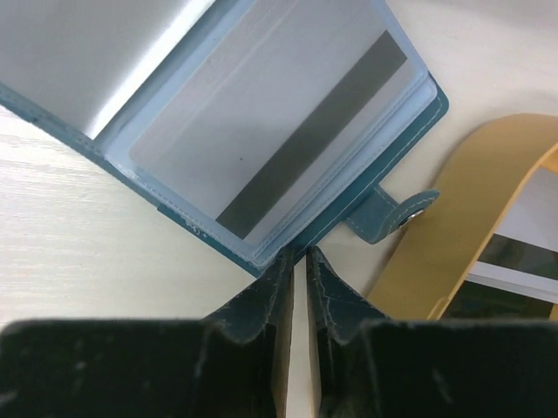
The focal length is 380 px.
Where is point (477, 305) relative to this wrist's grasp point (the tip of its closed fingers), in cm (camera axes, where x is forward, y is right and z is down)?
(0.9, 7.8, 2.5)

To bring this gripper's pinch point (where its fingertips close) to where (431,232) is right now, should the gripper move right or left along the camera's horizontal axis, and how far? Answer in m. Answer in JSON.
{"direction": "right", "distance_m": 0.053}

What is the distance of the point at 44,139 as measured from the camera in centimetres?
11.9

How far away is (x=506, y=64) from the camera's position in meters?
0.150

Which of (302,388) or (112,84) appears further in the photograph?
(302,388)

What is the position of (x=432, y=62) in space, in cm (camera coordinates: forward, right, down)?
(14.1, 5.9, -5.7)

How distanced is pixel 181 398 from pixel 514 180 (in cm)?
12.8

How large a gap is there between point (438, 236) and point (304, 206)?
0.054m

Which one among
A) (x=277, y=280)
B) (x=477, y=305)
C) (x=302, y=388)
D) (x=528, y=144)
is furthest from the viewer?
(x=302, y=388)

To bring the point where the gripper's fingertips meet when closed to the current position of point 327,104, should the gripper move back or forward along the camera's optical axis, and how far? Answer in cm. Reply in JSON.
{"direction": "back", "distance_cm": 2.0}

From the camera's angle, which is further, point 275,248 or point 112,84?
point 275,248

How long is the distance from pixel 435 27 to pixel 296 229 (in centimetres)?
9.2

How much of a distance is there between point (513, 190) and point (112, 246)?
0.139 m

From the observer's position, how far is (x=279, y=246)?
5.78 inches

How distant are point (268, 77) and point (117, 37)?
4.6cm

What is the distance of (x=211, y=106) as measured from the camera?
0.121 m

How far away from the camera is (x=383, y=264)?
170 millimetres

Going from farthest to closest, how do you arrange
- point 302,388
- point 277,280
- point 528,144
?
point 302,388 > point 528,144 > point 277,280

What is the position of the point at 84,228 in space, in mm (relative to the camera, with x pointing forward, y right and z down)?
(131, -66, 7)

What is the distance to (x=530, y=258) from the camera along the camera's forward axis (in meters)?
0.156

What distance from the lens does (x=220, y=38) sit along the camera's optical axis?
11.5 cm

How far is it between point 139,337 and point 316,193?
0.112 meters

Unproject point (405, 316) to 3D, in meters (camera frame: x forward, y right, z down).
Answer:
(0.143, 0.049, 0.042)

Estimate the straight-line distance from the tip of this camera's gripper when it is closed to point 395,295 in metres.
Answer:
0.044

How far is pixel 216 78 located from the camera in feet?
0.389

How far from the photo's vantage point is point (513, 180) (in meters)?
0.123
